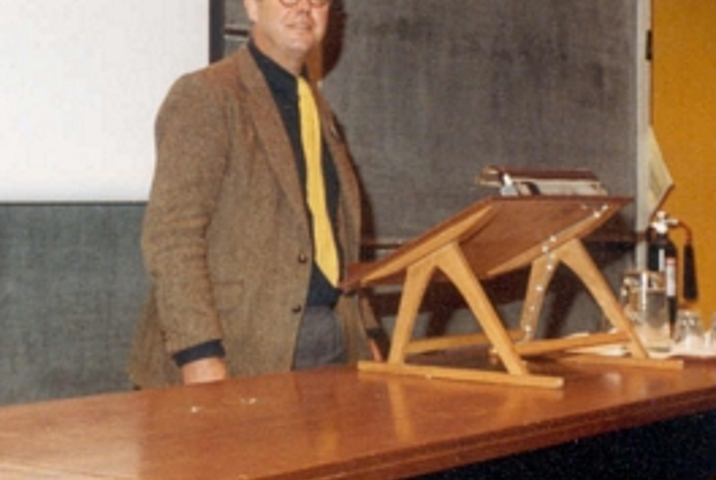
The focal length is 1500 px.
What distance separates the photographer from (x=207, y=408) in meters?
2.00

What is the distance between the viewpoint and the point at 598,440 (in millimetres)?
2375

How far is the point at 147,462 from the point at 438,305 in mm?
2442

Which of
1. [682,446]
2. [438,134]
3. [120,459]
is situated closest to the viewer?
[120,459]

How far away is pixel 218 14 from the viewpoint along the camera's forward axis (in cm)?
338

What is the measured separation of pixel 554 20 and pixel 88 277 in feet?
5.43

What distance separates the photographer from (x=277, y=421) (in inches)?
74.1

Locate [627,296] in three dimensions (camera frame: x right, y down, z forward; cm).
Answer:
(50, 10, 281)

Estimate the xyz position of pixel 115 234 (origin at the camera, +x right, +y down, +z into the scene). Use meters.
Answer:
(-0.53, -0.01, 3.25)

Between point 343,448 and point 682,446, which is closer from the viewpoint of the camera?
point 343,448

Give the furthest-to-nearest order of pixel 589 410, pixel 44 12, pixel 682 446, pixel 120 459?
pixel 44 12, pixel 682 446, pixel 589 410, pixel 120 459

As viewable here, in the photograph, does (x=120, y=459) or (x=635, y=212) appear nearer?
(x=120, y=459)

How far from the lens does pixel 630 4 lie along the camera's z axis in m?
4.40

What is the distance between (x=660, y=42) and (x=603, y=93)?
4.74 ft

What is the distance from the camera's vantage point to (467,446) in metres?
1.78

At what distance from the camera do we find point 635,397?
2.17m

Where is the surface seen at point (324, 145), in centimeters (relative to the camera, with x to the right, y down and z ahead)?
(-7, -19, 297)

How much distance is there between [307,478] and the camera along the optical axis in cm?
155

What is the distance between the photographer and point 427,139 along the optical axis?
12.8 feet

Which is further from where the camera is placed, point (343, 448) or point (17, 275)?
point (17, 275)

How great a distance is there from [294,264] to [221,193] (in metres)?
0.19

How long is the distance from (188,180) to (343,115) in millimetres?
1011

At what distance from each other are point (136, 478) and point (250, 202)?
137 cm
